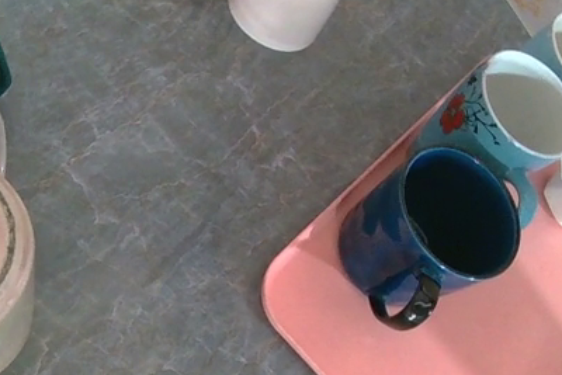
To grasp the dark blue mug seen at (437, 229), the gripper must open about 8 cm.
At full length, the dark blue mug seen at (437, 229) measures close to 12 cm.
The camera is separated from the tray seen at (534, 368) by 43 cm.
The camera sees the dark blue mug seen at (437, 229) at a depth of 41 cm.
